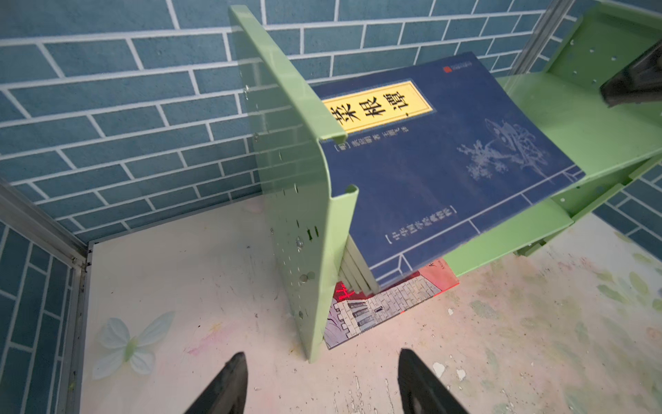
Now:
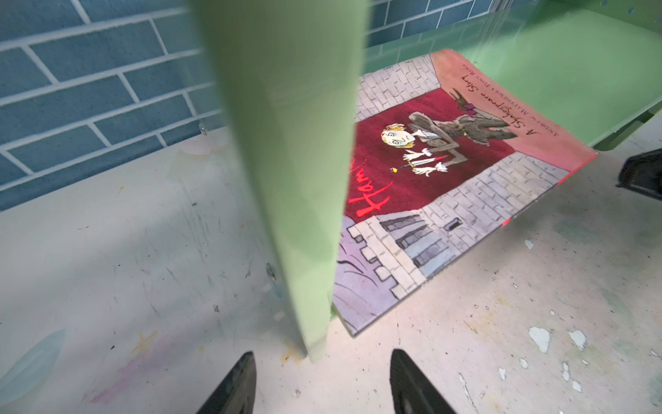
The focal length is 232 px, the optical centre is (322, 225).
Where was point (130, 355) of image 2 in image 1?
[208, 332]
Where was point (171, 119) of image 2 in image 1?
[238, 184]
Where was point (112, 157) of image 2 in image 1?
[199, 203]
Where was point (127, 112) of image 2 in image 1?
[216, 180]
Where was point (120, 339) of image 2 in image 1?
[203, 323]
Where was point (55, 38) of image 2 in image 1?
[196, 148]
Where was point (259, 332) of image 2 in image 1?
[278, 333]
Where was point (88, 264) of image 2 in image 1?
[185, 274]
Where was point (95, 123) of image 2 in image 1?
[197, 186]
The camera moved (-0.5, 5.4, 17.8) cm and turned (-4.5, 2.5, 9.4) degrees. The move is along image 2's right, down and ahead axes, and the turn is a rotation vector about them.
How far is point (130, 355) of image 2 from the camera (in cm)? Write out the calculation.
In image 1: (208, 332)
Lens distortion: small, but non-square pixels can throw off triangulation
Estimated depth ≈ 20.9 cm
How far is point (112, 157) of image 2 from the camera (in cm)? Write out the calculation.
In image 1: (199, 203)
Lens distortion: small
With the camera's turn undone = (199, 203) rotated by (4.5, -2.5, -9.4) degrees = (181, 206)
Parallax in x = 181 - 112 = 69 px
Pixels from centre = 181 - 322 = -141 px
Depth = (focal length * move right - pixels from centre * move ahead) / parallax = (232 * (-0.5) - (-141) * 17.8) / 69 = (-116 - (-2509.8)) / 69 = 2393.8 / 69 = 34.7 cm
